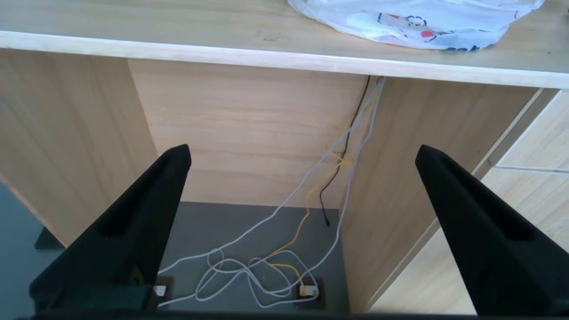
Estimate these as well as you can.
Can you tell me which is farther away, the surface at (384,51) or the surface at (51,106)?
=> The surface at (51,106).
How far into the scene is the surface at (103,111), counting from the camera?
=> 758 millimeters.
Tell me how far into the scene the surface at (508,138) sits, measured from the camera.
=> 409 millimeters.
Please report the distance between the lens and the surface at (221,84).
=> 901 millimeters.
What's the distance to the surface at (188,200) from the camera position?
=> 1336 millimeters.
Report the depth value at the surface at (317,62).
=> 304 millimeters.
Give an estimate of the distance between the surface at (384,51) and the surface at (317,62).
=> 78 millimeters.
